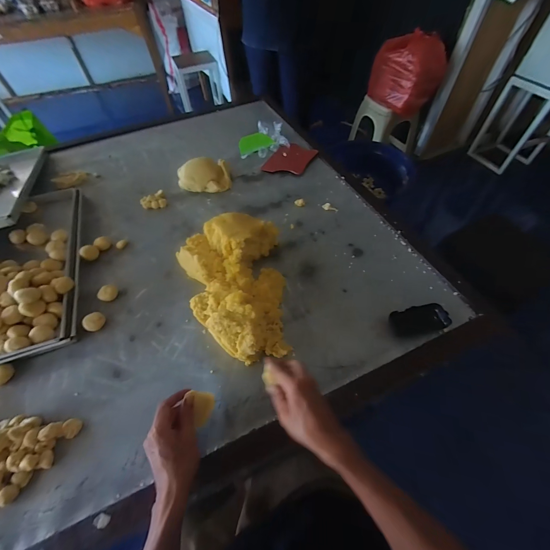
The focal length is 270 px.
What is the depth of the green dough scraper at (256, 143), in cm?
94.1
